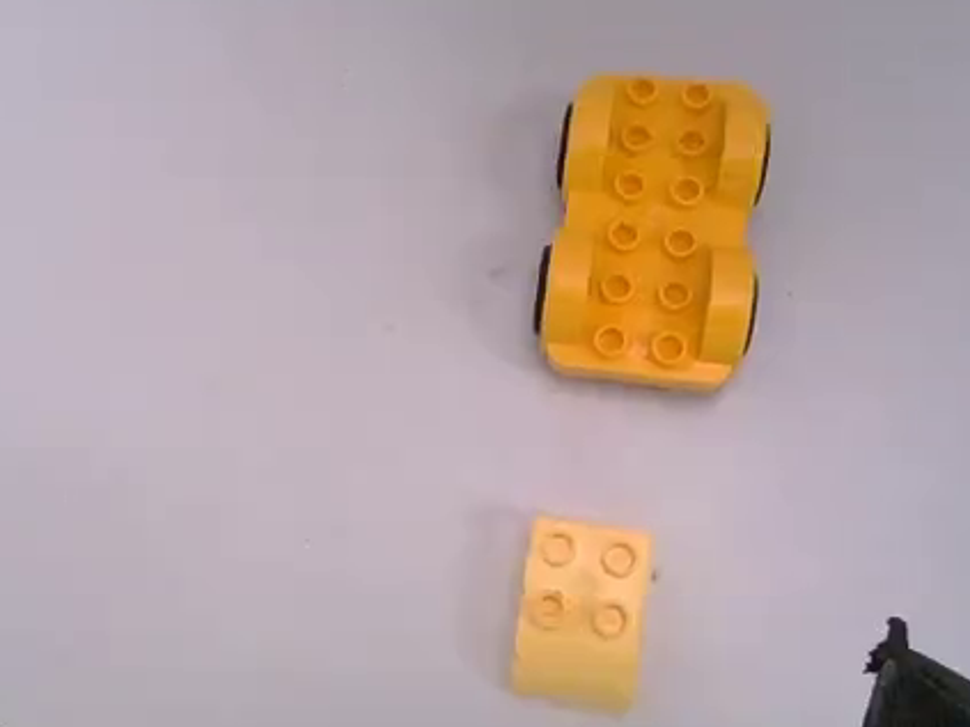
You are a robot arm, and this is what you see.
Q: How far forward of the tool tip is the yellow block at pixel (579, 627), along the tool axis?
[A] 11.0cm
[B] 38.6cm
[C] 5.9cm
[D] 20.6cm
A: [A] 11.0cm
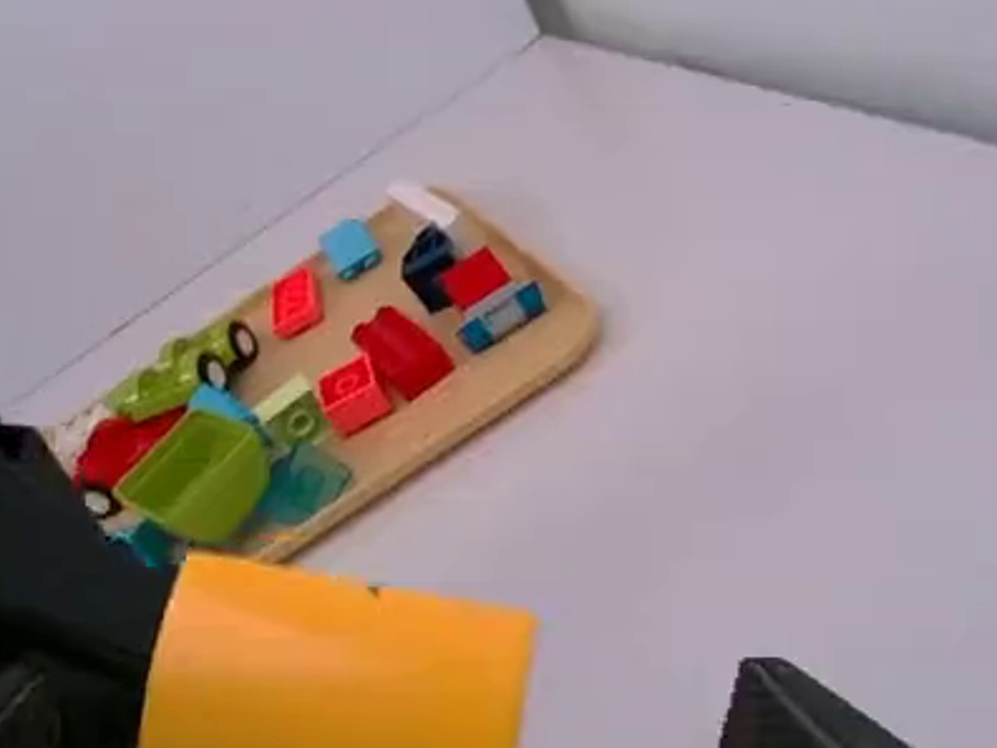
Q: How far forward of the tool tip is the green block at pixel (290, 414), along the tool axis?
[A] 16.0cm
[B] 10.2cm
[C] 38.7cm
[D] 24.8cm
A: [C] 38.7cm
